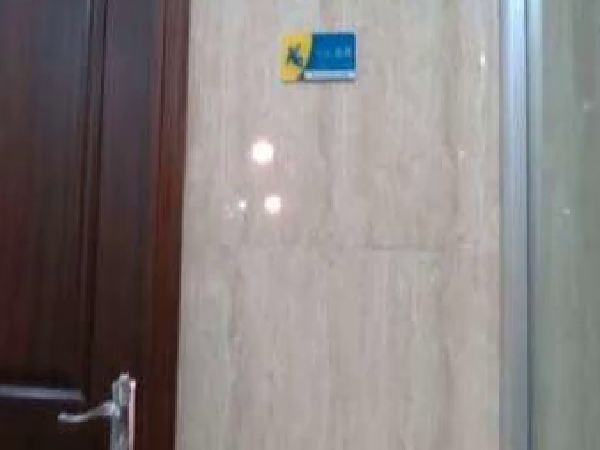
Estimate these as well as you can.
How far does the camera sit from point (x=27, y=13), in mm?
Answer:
Roughly 1075 mm from the viewpoint.
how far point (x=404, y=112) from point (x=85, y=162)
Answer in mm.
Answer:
About 559 mm apart.
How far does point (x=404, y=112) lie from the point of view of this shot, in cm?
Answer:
Roughly 96.8 cm from the viewpoint.
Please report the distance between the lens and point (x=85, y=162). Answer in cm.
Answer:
Point (x=85, y=162) sits about 103.4 cm away.
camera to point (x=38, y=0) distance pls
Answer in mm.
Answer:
The depth is 1078 mm.
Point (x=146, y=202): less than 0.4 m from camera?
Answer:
no
